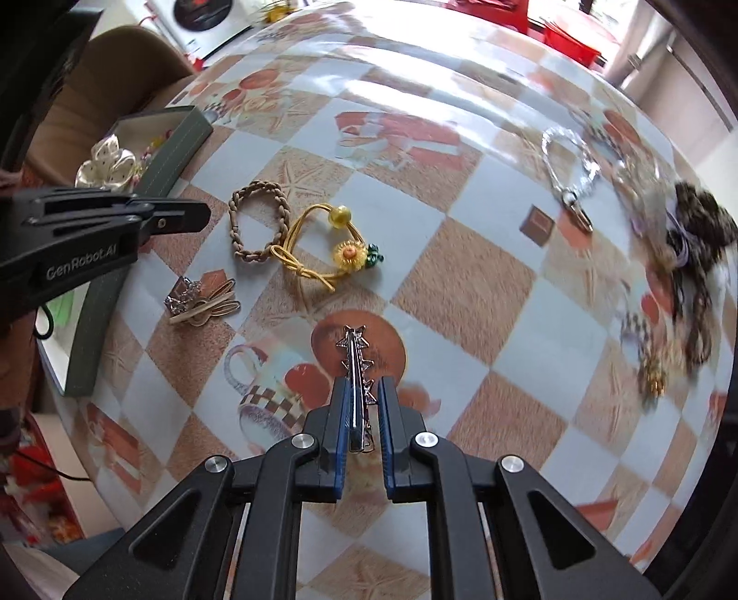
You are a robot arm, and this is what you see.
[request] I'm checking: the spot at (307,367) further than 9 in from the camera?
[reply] no
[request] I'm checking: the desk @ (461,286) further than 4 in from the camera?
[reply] yes
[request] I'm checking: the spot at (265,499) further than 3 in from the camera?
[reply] no
